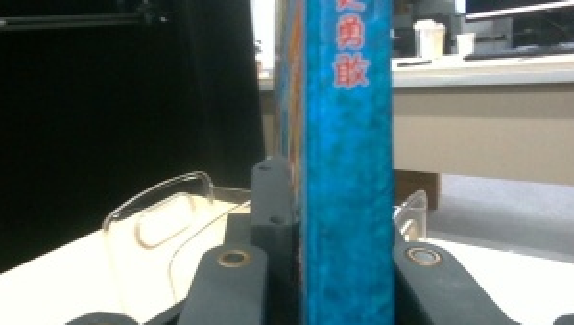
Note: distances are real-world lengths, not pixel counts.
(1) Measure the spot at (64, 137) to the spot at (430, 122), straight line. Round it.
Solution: 1.3 meters
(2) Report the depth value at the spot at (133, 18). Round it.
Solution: 1.4 meters
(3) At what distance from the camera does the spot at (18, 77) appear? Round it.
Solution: 1.2 meters
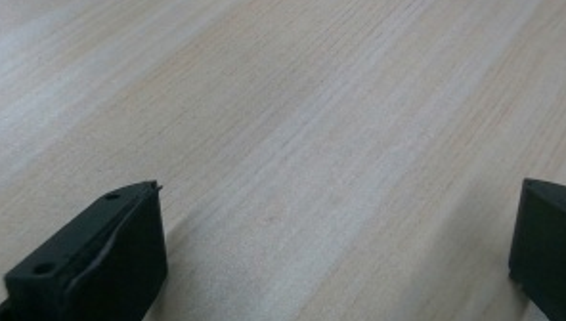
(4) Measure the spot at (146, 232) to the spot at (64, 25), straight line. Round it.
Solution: 0.1 meters
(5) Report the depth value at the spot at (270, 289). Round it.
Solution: 0.1 meters
